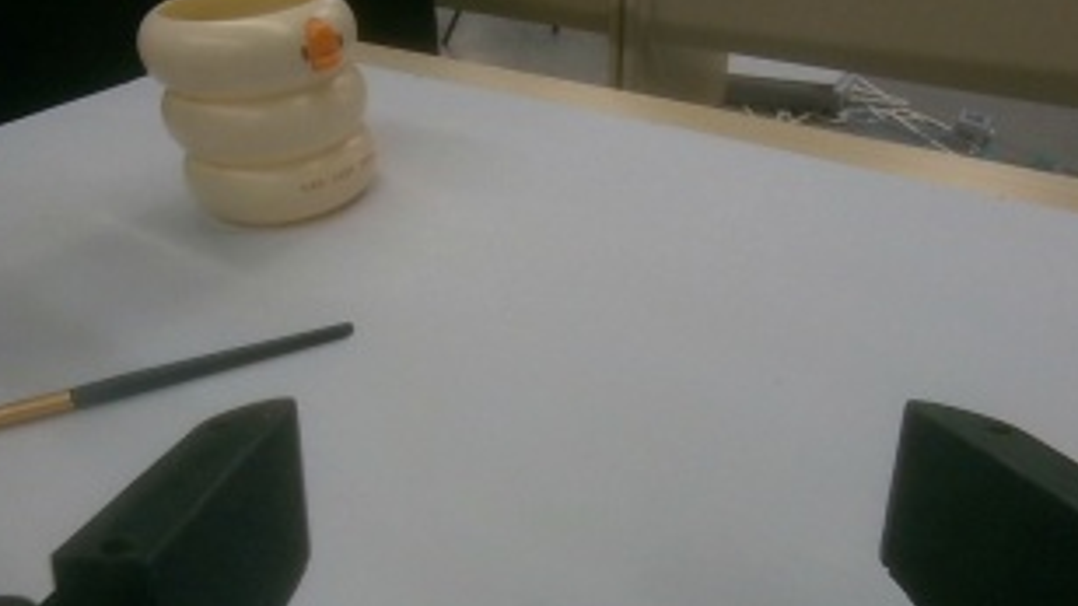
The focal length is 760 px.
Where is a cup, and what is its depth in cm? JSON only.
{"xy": [243, 43], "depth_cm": 33.8}
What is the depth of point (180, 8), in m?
0.374
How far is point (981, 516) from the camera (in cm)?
8.3
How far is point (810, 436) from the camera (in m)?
0.261
